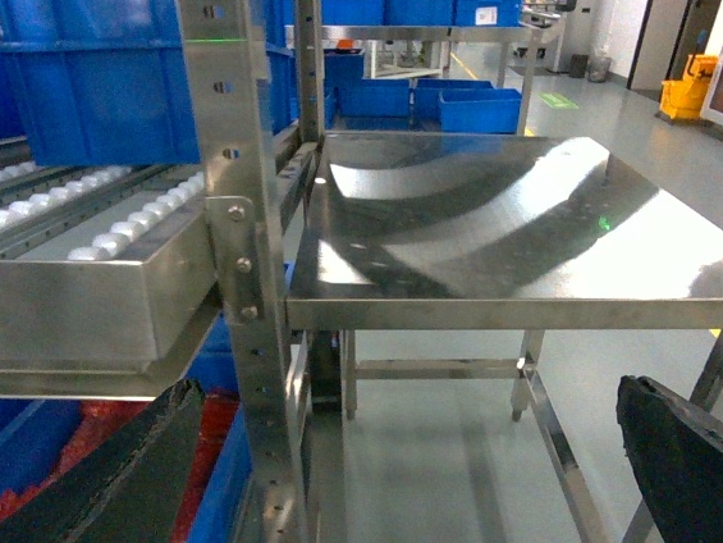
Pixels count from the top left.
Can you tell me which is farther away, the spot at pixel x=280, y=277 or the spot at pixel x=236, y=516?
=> the spot at pixel x=236, y=516
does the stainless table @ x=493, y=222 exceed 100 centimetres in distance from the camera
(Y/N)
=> N
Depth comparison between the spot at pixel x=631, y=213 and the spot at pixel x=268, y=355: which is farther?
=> the spot at pixel x=631, y=213
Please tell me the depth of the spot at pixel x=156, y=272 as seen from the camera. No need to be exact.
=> 32 centimetres
